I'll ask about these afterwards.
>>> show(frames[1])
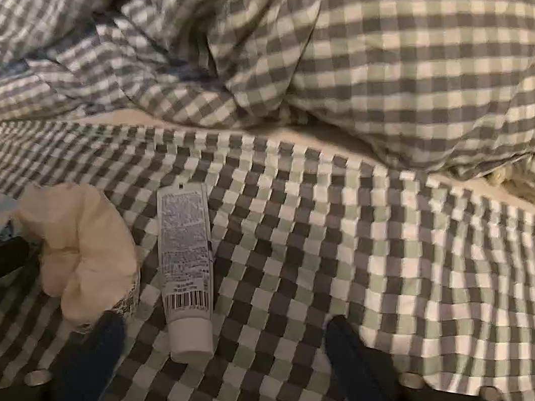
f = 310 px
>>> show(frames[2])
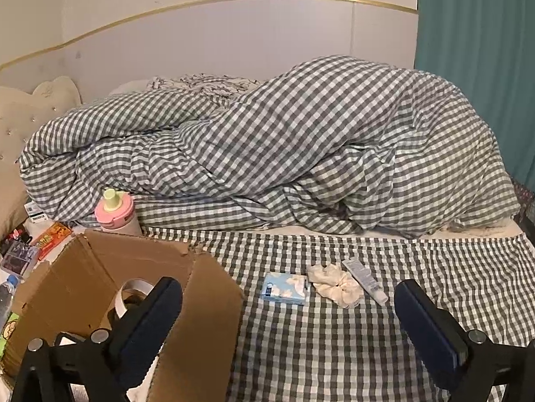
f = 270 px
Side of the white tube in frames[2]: right.
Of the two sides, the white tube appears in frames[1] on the left.
